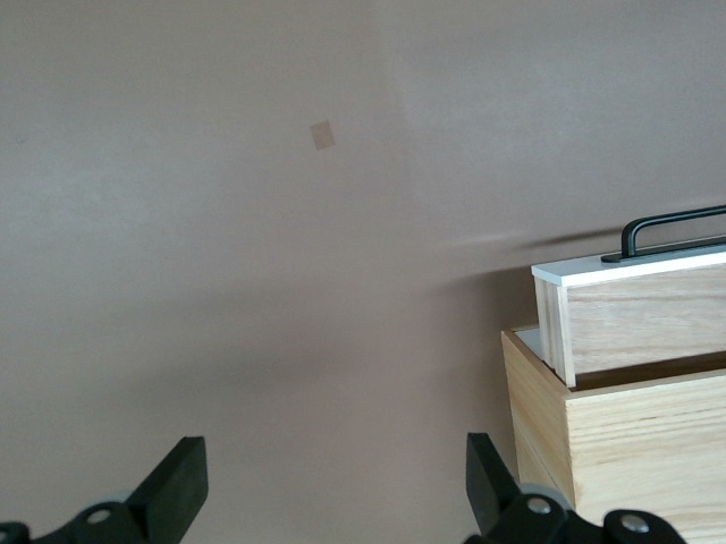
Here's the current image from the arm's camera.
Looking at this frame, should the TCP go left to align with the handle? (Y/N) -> N
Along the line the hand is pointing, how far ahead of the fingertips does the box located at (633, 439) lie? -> 19.5 centimeters from the fingertips.
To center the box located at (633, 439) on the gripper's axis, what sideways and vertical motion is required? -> You'd move 23.5 centimeters right and 9.2 centimeters down.
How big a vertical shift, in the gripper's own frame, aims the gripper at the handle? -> Around 6.4 centimeters up, I think.
